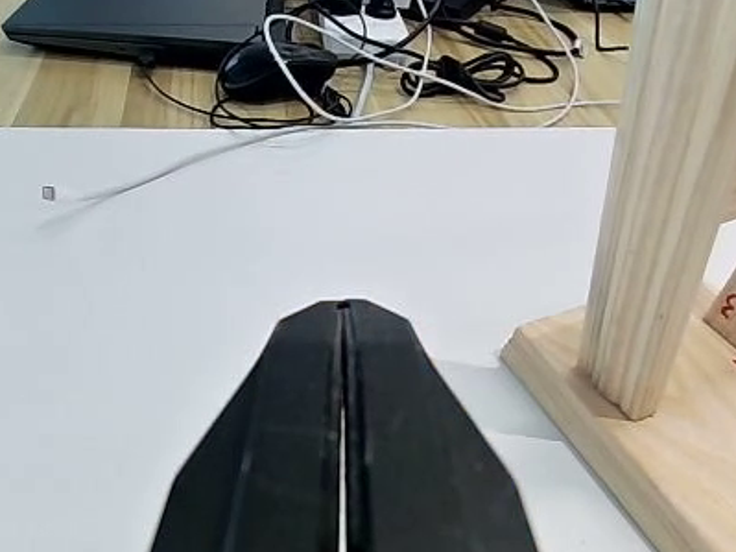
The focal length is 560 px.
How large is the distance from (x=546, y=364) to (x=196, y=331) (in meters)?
0.19

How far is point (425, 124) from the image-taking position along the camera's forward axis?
1.666 ft

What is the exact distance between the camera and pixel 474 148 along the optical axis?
0.48m

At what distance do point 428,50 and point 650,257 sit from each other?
1.419 ft

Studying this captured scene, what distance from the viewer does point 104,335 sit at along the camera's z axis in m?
0.29

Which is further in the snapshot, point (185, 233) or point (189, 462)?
point (185, 233)

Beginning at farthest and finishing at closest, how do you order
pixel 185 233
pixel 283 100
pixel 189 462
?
pixel 283 100 → pixel 185 233 → pixel 189 462

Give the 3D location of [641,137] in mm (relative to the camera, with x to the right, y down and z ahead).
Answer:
(94, -47, 199)

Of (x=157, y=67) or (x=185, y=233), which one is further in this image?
(x=157, y=67)

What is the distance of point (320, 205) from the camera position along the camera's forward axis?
395 millimetres

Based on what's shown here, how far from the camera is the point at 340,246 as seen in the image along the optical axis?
0.37 meters

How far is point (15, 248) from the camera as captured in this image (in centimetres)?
32.5

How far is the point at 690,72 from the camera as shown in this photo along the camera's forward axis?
178 millimetres

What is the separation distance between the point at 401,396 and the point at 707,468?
0.24m

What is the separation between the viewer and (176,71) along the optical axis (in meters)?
0.53

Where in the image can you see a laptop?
[146,0]

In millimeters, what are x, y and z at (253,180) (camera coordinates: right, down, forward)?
(-84, -70, 407)
